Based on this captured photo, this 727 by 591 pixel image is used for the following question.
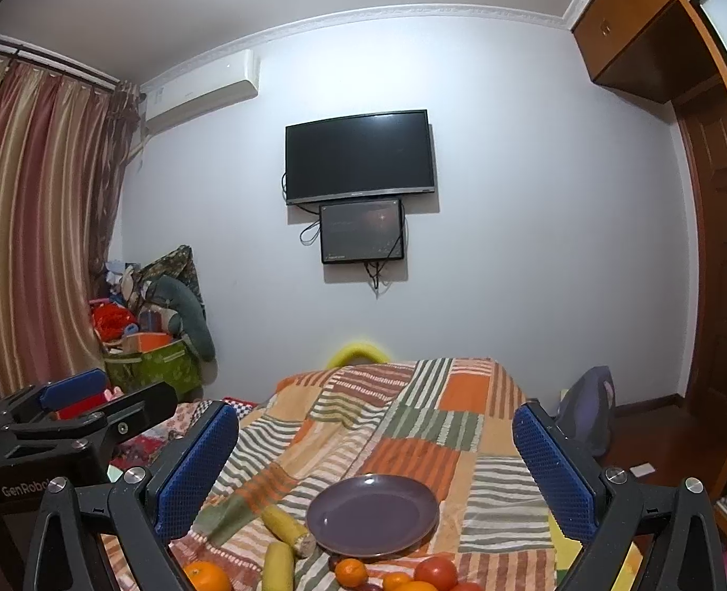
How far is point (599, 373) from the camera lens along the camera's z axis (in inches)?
48.49

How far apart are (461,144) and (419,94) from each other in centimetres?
35.6

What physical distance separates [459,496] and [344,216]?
1303 mm

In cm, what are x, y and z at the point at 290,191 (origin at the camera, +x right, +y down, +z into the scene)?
(-36.3, -51.9, 153.8)

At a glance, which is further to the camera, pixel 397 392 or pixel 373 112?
pixel 373 112

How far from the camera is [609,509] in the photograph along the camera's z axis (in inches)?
1.97

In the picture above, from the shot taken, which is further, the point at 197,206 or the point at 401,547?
the point at 197,206

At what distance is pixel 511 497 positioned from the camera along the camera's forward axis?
0.395 m

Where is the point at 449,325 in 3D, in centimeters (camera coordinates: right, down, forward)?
(41.5, 14.5, 154.2)

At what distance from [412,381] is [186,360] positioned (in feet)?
4.524

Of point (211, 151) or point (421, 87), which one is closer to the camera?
point (421, 87)

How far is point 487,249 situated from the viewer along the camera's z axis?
58.18 inches

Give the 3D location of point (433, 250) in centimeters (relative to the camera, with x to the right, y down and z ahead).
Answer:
(33.1, -21.4, 152.3)

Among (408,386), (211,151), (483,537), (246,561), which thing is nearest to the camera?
(246,561)

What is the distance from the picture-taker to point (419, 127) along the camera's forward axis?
4.632ft

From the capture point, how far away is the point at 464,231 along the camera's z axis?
58.60 inches

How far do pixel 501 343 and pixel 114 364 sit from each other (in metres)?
2.045

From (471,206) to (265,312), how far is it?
118.1cm

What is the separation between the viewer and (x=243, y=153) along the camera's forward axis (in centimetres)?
163.6

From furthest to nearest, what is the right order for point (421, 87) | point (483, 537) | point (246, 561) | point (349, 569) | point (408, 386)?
point (421, 87), point (408, 386), point (483, 537), point (246, 561), point (349, 569)

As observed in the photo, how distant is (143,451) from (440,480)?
3.088 ft

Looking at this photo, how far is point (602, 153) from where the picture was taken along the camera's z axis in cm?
130.8

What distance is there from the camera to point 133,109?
5.281ft
